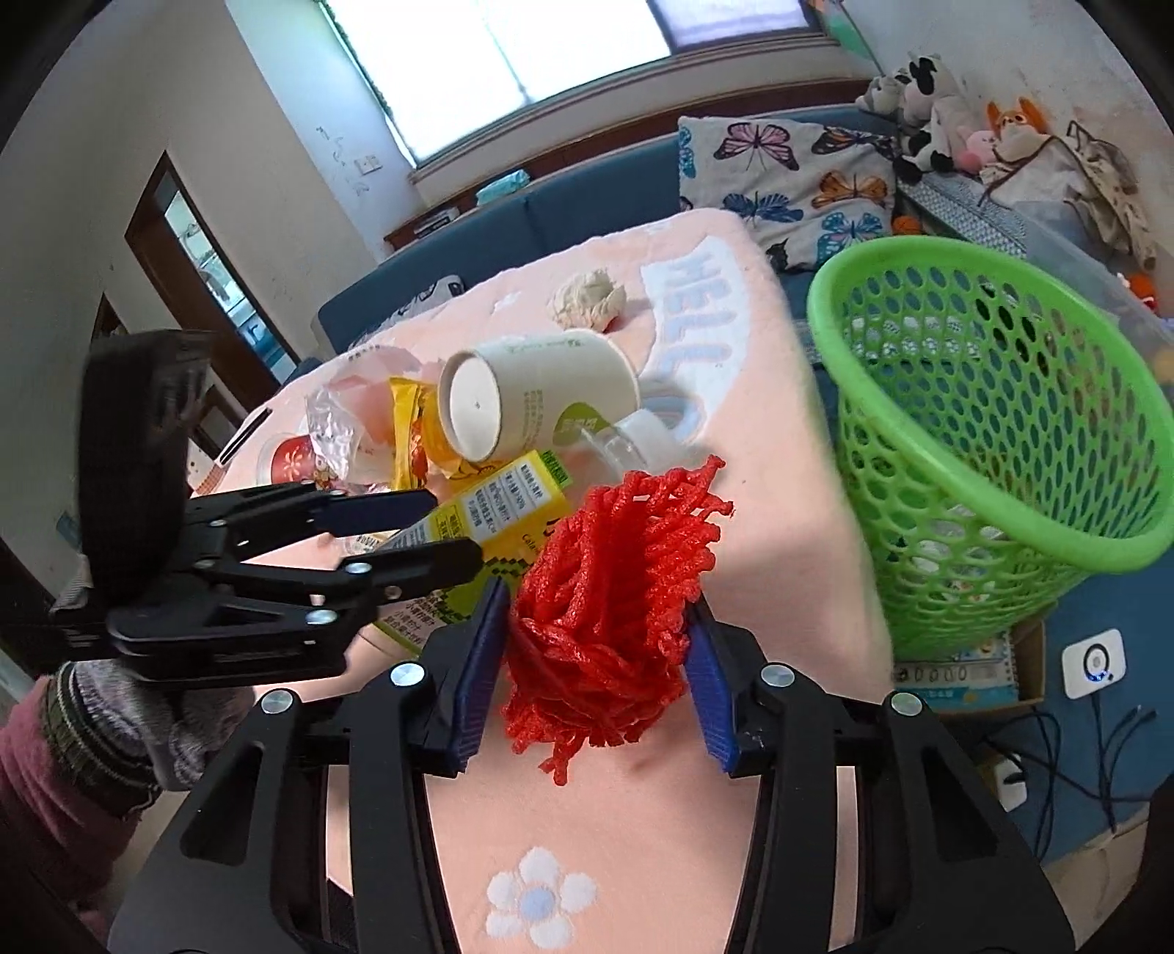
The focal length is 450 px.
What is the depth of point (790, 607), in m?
0.156
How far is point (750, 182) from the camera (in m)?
0.902
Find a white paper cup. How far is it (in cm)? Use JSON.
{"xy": [511, 395], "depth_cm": 18.9}
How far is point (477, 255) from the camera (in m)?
1.320
